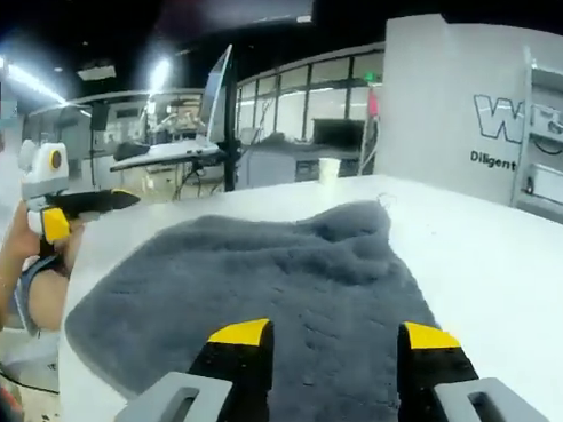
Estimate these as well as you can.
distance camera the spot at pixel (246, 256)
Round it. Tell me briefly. The depth of the spot at pixel (246, 256) is 31 cm.
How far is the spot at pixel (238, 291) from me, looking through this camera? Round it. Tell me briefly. The camera sees the spot at pixel (238, 291) at a depth of 24 cm.
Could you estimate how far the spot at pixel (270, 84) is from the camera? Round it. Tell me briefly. The camera sees the spot at pixel (270, 84) at a depth of 501 cm.
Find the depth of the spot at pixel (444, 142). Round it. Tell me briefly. The z-distance from the camera to the spot at pixel (444, 142) is 207 cm.
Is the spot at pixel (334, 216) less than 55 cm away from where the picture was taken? Yes
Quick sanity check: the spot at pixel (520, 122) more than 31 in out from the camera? Yes
